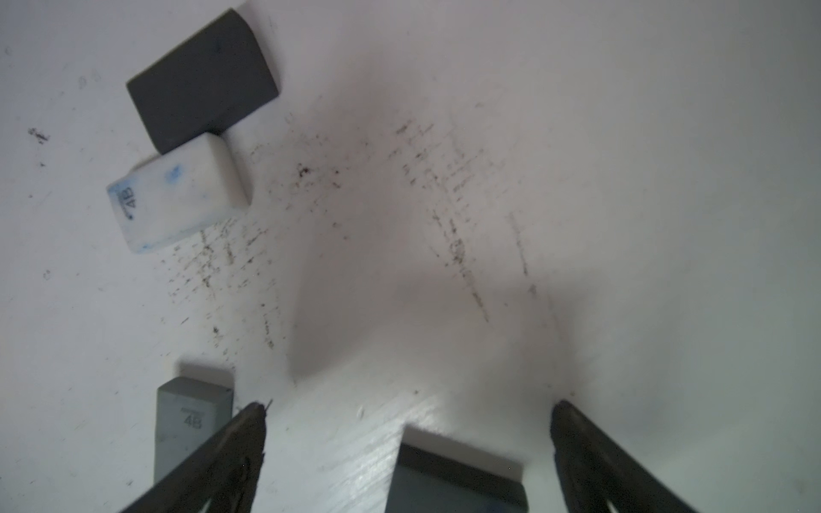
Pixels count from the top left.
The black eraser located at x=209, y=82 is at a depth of 9.2 centimetres.
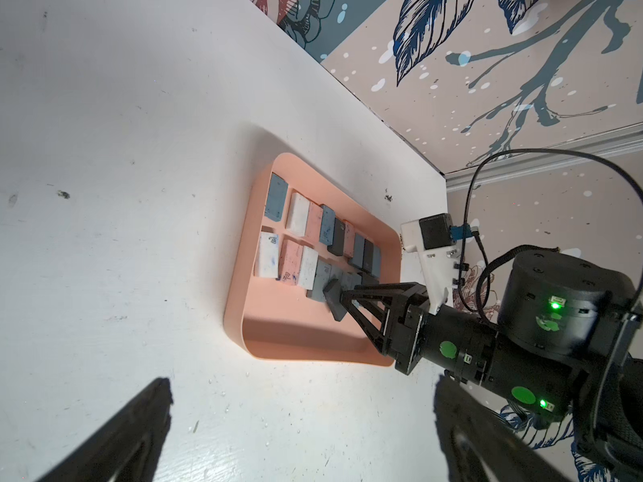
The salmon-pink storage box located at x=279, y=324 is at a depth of 29.4 centimetres.
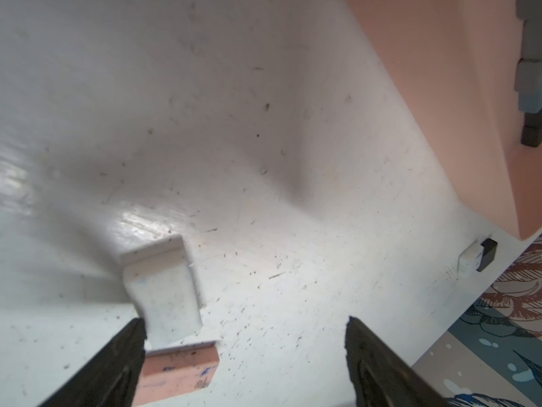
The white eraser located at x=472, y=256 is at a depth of 25.8 centimetres.
